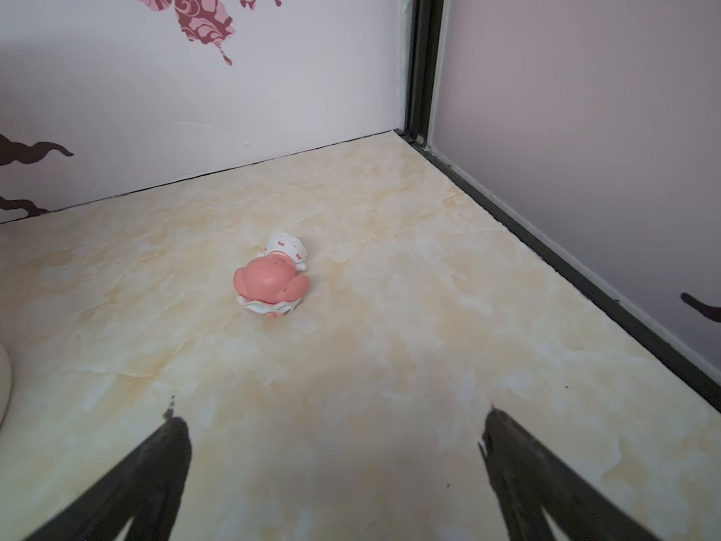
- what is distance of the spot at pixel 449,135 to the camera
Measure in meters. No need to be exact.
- Approx. 0.48 meters.
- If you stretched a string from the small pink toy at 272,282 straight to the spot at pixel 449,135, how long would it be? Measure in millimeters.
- Approx. 383 millimeters.
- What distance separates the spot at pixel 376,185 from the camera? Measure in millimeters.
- Approx. 364 millimeters.
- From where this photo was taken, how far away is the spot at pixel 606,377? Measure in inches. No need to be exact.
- Approx. 8 inches.
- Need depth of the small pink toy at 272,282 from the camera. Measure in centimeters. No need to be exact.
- Approx. 23 centimeters.
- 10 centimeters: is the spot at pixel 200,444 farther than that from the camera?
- Yes.
